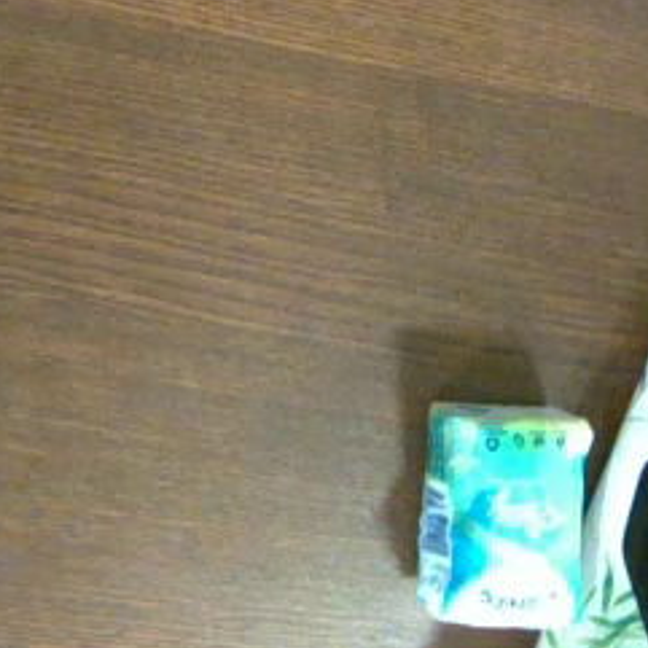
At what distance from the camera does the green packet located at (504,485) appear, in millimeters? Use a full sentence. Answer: Seen from the camera, the green packet located at (504,485) lies at a depth of 298 mm.
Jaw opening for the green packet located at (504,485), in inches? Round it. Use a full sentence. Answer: The physical width of the green packet located at (504,485) comes out to 2 in.
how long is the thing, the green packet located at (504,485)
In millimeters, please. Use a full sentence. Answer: Judging from the image, the green packet located at (504,485) is about 75 mm long.
